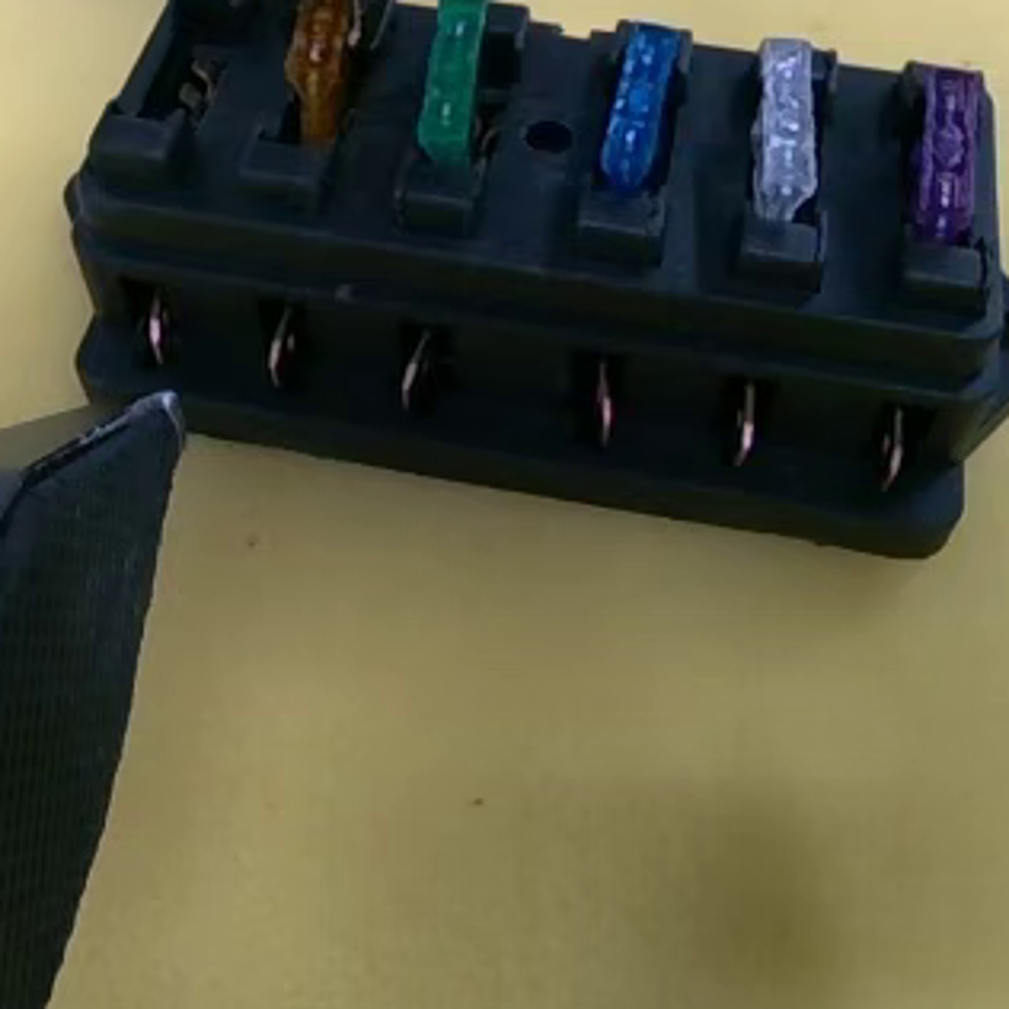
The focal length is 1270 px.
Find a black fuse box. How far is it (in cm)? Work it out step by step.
Location: (506, 324)
Edges: (522, 490), (601, 34)
Span in pixels = sqrt((601 - 522)^2 + (490 - 34)^2) = 463 px
Real span ≈ 4.9 cm
Depth = focal length * real span / span in pixels = 1270 * 4.9 / 463 = 13.4 cm
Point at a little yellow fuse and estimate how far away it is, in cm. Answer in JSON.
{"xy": [464, 11], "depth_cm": 12.6}
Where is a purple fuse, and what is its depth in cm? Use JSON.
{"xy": [953, 97], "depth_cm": 12.7}
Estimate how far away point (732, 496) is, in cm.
13.0
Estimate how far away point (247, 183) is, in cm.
12.1
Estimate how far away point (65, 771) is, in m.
0.077
